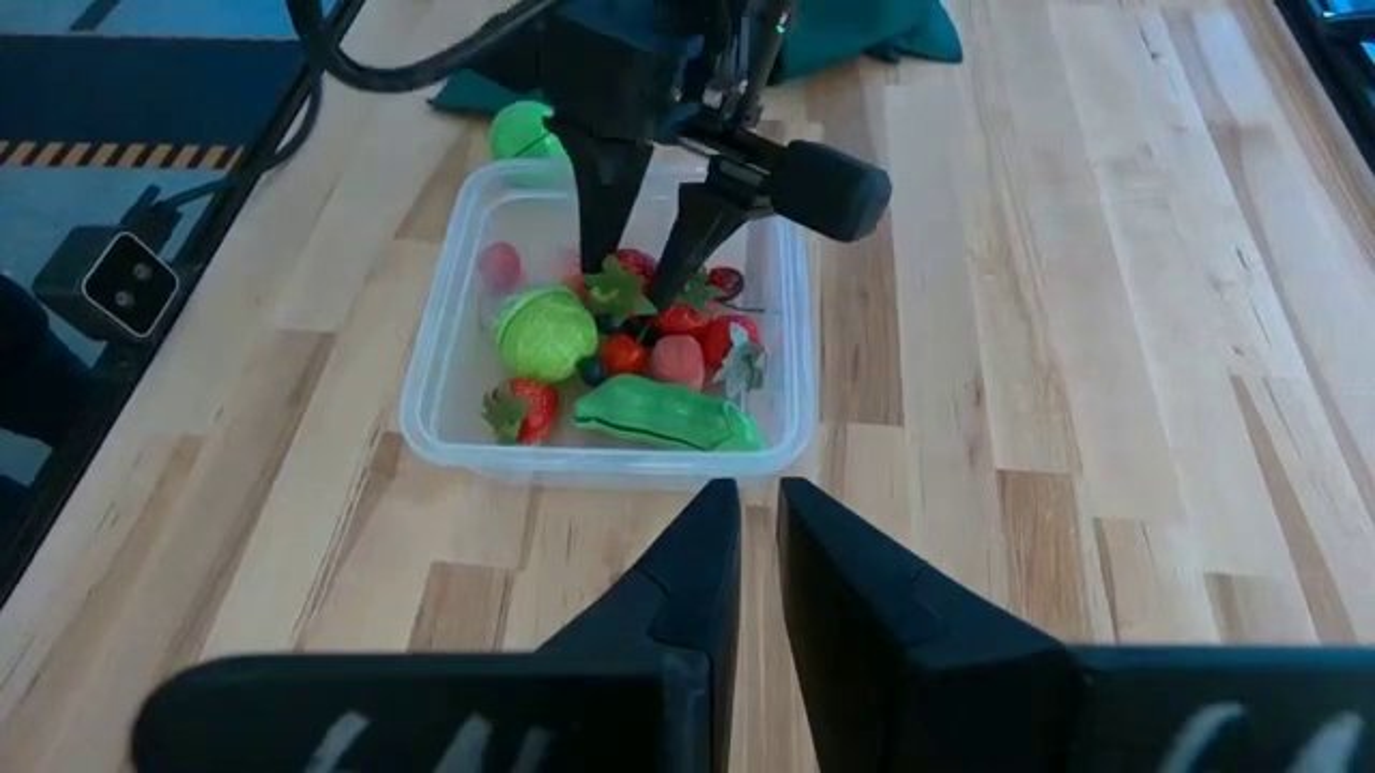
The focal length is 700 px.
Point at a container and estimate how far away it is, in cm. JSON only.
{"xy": [518, 196], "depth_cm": 40.2}
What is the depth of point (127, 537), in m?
0.323
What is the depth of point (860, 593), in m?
0.068
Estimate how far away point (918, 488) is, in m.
0.338
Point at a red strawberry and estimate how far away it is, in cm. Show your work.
Pixel: (523, 400)
Endpoints: (484, 411), (557, 411)
Size in the image = 557 - 484 = 73 px
True size ~ 3.6 cm
Distance = focal length * true size / size in the image = 700 * 3.6 / 73 = 34.5 cm
